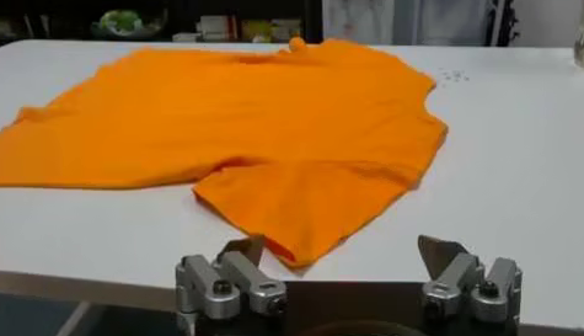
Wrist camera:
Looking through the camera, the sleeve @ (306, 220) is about 34.2 cm away.
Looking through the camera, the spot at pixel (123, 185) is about 40.8 cm away.
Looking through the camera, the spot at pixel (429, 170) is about 40.0 cm away.
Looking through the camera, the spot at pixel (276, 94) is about 57.9 cm away.
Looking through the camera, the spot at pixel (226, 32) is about 205.2 cm away.
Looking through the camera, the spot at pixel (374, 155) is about 42.0 cm away.
